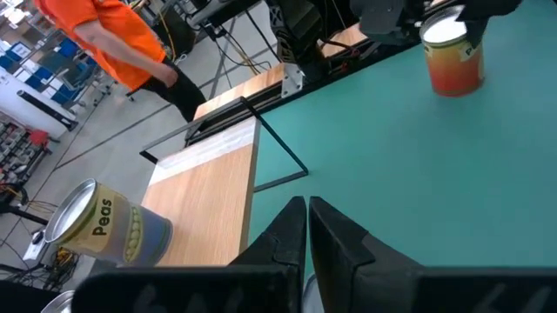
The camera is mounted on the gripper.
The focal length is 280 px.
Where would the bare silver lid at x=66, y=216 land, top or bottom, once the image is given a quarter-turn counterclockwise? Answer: bottom
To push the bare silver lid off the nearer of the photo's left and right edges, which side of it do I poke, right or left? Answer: right
